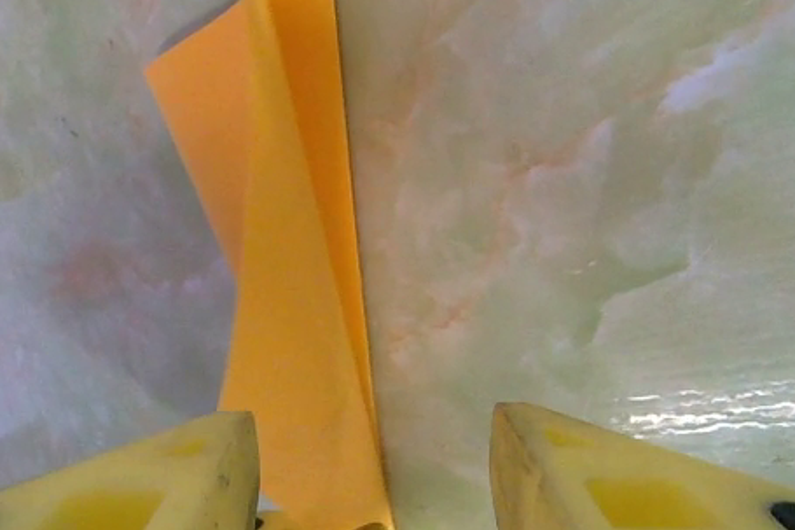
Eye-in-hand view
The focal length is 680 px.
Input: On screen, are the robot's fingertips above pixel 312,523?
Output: yes
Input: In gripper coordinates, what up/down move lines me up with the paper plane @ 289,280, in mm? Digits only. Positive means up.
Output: -27
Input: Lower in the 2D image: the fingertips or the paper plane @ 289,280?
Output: the fingertips
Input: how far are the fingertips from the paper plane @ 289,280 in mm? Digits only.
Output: 88
